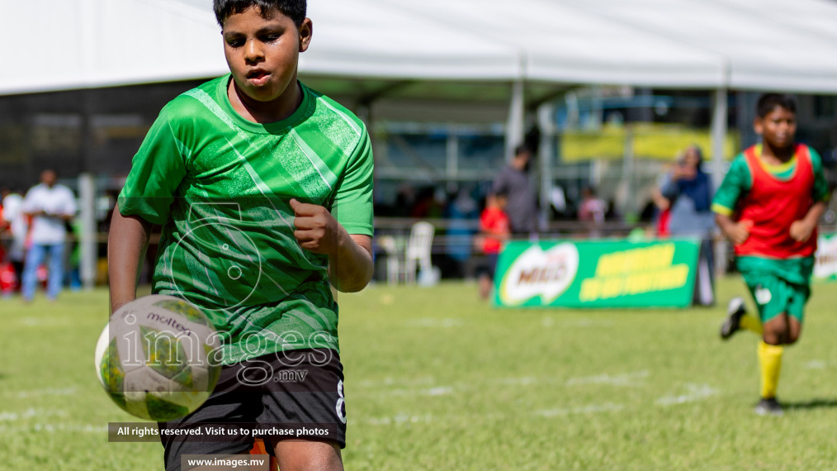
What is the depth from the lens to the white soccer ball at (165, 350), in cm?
362.9
